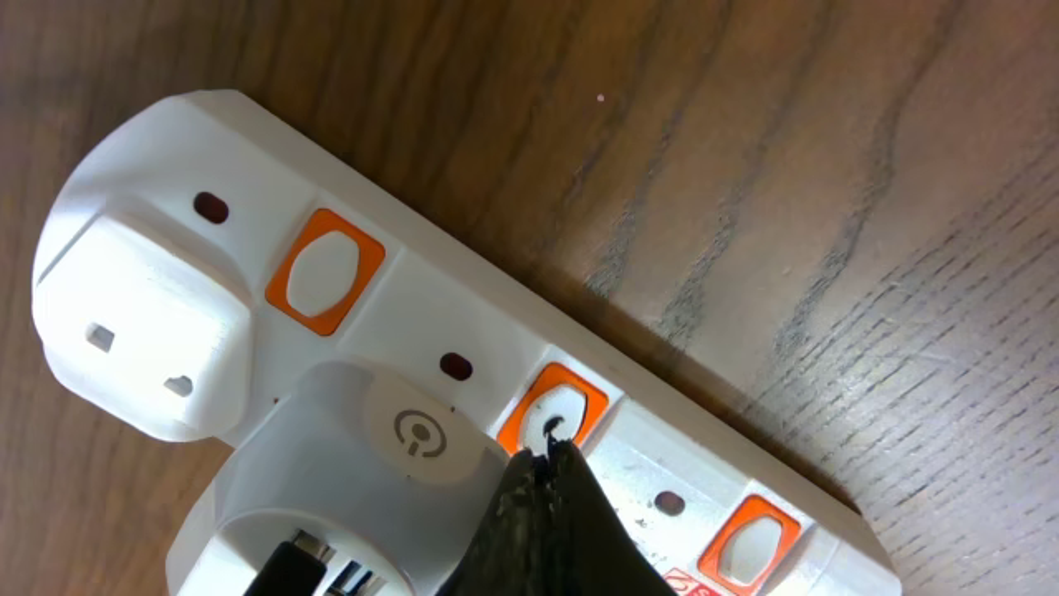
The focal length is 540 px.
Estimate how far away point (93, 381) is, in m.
0.114
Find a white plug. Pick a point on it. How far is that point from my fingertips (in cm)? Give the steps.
Where the fingertips would meet: at (523, 492), depth ≈ 9.5 cm
White plug: at (141, 320), depth ≈ 10.6 cm
Forward = object depth - fingertip depth = 10.6 - 9.5 = 1.1 cm
Right of the fingertips ≈ -7.6 cm
Down from the fingertips ≈ -3.0 cm
Total distance = √(forward² + right² + down²) = √(1.1² + (-7.6)² + (-3.0)²) = 8.2 cm
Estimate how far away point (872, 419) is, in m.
0.128
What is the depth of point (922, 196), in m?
0.105
